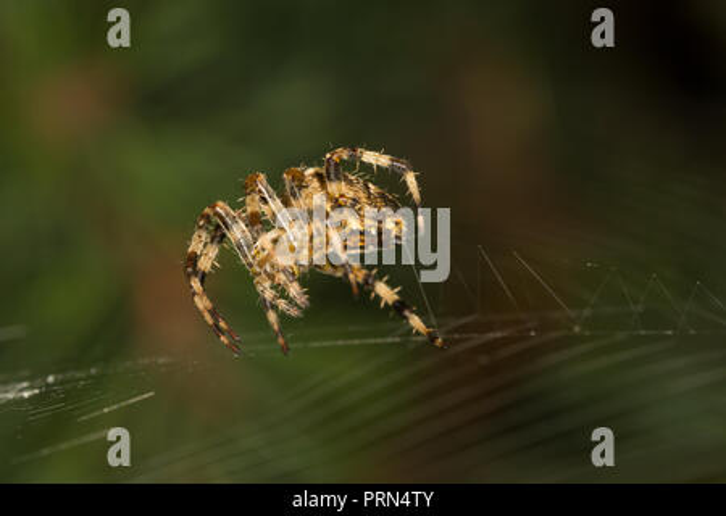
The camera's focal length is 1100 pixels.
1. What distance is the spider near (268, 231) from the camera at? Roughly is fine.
9 cm
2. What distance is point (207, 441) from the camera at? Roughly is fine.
10 cm
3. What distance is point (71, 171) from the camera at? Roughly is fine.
11 cm
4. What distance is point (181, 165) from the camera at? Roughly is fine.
11 cm
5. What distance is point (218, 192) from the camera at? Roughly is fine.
11 cm
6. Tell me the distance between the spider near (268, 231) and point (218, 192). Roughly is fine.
2 cm
